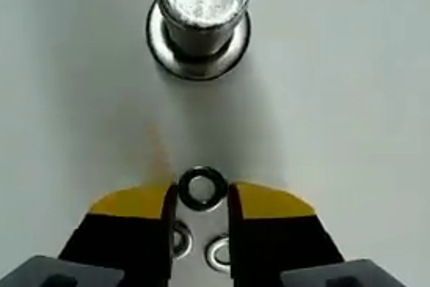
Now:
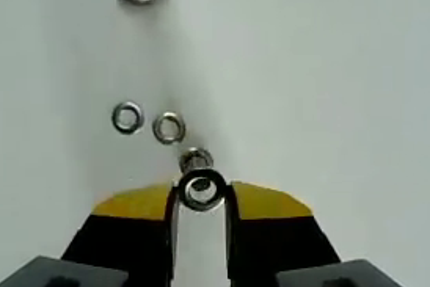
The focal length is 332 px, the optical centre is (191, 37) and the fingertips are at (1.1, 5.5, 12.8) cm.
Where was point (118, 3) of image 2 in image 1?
[156, 69]
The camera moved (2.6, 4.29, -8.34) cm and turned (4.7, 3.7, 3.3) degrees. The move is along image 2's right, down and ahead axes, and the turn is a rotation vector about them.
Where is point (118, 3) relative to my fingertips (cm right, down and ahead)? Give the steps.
In image 1: (156, 69)
Lens distortion: small
Corrected for the turn = (156, 69) rotated by (-4.7, -3.7, -3.3) degrees = (136, 100)
Parallax in y = 100 - 3 = 97 px
Pixels from centre = 100 - 37 = 63 px
Depth = (focal length * move down - pixels from centre * move ahead) / parallax = (332 * 4.29 - 63 * (-8.34)) / 97 = (1424.28 - (-525.42)) / 97 = 1949.7 / 97 = 20.1 cm
Right of the camera = (x - centre x) * depth / focal length = (118 - 191) * 20.1 / 332 = -4.4 cm
Down from the camera = (y - centre y) * depth / focal length = (3 - 37) * 20.1 / 332 = -2.1 cm
From the fingertips = (right, down, depth) - fingertips = (-4.4, -2.1, 20.1) - (1.1, 5.5, 12.8) = (-5.5, -7.6, 7.3) cm
Is that point where the fingertips would close? no
